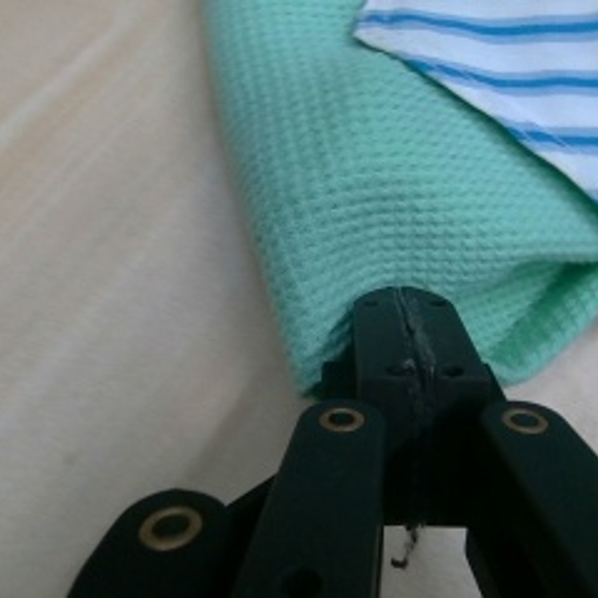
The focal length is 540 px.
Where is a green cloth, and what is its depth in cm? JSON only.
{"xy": [399, 195], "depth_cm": 9.2}
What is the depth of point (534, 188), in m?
0.099
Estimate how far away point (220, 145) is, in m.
0.126
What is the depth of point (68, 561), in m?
0.096
